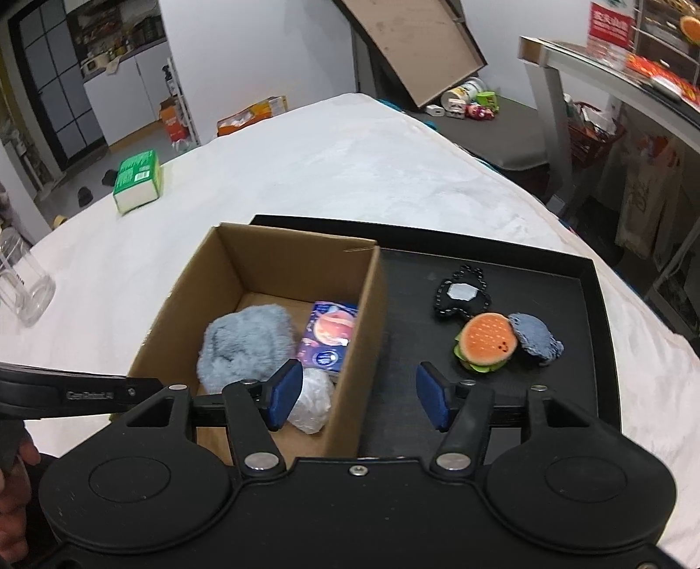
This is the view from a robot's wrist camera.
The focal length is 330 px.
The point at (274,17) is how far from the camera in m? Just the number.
1.107

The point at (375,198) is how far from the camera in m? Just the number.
0.442

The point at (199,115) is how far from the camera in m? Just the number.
1.289

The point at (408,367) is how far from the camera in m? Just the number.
0.287

